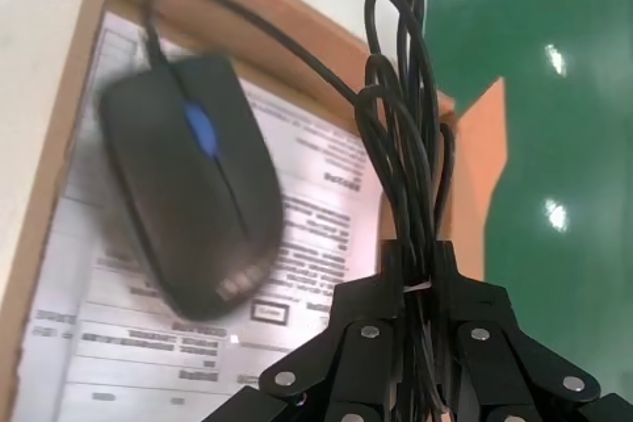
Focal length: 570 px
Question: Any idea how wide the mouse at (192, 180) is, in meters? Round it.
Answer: Just about 0.07 m.

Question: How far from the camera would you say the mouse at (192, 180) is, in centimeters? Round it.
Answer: The mouse at (192, 180) sits about 24 cm away.

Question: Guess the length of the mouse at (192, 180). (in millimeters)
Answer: Around 107 mm, longest side.

